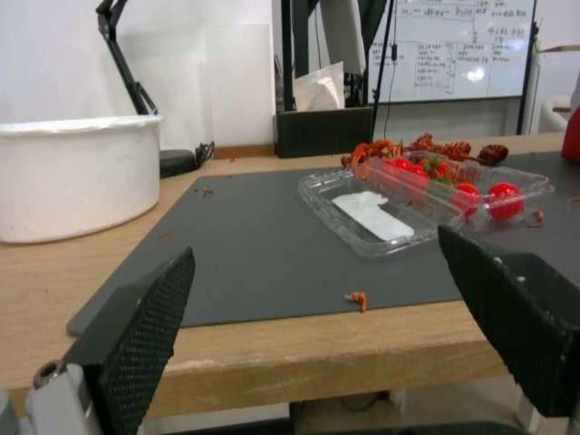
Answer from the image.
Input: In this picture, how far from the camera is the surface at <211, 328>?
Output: I'd say 18 cm.
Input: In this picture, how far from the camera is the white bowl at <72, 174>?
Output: I'd say 29 cm.
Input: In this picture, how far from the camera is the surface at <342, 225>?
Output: I'd say 29 cm.
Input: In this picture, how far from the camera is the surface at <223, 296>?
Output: I'd say 21 cm.
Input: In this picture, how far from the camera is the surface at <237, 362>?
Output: I'd say 16 cm.
